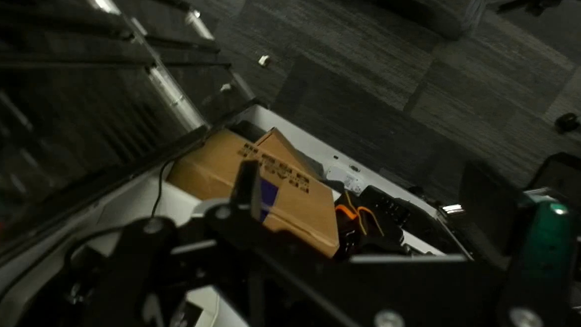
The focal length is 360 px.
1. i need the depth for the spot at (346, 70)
1.51 m.
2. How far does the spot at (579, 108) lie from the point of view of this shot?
1.50 m.
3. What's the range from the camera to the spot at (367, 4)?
1.44 m.
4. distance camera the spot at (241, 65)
1.55 m.
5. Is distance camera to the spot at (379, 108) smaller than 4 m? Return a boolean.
True
